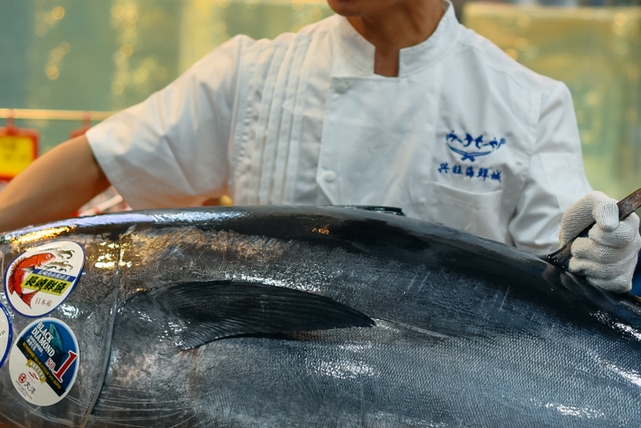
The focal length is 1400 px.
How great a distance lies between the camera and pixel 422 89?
76.7 inches

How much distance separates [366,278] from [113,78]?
2240 millimetres

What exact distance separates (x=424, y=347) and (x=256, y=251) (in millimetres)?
223

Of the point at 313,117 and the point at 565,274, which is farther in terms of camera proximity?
the point at 313,117

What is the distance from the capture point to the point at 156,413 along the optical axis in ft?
4.98

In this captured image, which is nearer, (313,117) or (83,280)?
(83,280)

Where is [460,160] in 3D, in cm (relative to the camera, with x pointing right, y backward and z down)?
(19, -193, -7)

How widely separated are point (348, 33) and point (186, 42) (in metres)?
1.68

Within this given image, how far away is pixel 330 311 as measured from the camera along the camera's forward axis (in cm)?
151

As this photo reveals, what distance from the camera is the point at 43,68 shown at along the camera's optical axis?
12.1 feet

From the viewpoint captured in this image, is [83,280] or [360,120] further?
[360,120]

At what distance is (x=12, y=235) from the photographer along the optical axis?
1.68 meters

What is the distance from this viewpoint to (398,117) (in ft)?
6.39

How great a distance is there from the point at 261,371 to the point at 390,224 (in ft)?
0.81

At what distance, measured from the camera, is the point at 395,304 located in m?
1.51

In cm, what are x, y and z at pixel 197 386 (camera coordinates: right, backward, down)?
(-13, -150, 18)

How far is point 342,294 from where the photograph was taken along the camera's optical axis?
1523 millimetres

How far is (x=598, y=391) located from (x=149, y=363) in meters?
0.48

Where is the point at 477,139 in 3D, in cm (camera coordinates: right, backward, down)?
(22, -193, -10)

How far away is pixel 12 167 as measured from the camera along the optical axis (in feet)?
10.4

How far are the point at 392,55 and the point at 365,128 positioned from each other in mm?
112
